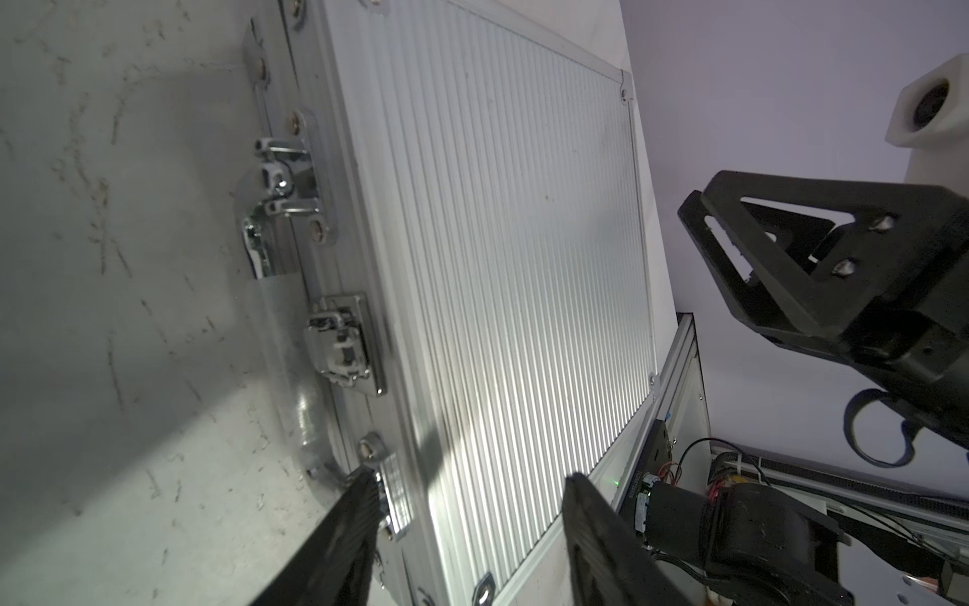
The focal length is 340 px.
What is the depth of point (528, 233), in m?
0.13
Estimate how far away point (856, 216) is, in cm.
15.3
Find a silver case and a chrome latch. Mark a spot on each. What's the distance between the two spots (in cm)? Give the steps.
Silver case: pixel (466, 133), depth ≈ 10.8 cm
Chrome latch: pixel (338, 333), depth ≈ 9.3 cm
Offset across the image ≈ 6.7 cm
Depth offset = 10.8 − 9.3 = 1.5 cm
Total distance = √(offset across the image² + depth offset²) = √(6.7² + 1.5²) = 6.9 cm
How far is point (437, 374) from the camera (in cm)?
10.3
